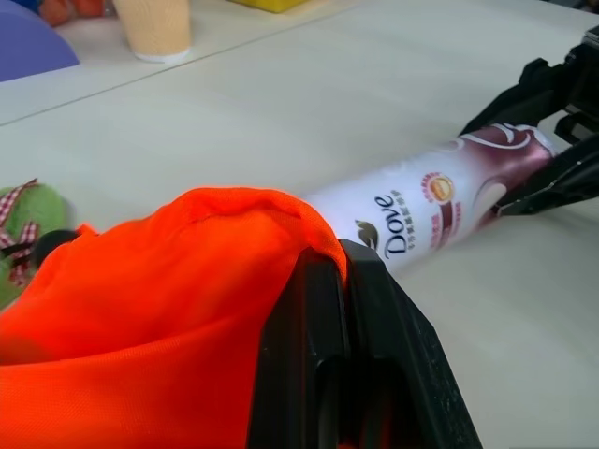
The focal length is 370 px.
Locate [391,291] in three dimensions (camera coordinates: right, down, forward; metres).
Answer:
(0.017, 0.013, 0.070)

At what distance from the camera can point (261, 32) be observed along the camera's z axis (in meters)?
0.413

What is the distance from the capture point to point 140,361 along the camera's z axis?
0.336 feet

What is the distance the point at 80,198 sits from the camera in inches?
8.33

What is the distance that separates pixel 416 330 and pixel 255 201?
58mm

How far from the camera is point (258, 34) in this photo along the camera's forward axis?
40.8cm

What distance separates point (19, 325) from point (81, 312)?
0.021m

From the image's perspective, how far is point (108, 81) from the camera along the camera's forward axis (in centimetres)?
31.5

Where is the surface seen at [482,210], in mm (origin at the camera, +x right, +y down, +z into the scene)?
(75, -6, 151)

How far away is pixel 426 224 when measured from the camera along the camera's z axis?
5.52 inches

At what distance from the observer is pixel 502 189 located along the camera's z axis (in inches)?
5.81

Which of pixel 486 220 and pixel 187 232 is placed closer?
pixel 187 232

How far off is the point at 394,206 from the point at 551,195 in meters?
0.067

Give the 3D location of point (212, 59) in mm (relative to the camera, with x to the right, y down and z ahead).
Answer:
(-84, -162, 359)

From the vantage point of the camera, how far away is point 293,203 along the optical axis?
0.307 feet

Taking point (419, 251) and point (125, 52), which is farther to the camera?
point (125, 52)

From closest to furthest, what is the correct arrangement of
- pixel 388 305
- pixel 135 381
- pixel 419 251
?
pixel 388 305, pixel 135 381, pixel 419 251

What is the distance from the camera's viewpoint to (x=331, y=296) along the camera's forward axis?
6.9 centimetres

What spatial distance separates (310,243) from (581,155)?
126 mm

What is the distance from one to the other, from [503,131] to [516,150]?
0.043 feet

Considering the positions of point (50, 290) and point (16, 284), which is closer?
point (50, 290)

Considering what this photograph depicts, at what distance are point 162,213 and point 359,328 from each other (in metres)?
0.081

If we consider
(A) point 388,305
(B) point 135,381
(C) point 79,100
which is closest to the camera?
(A) point 388,305
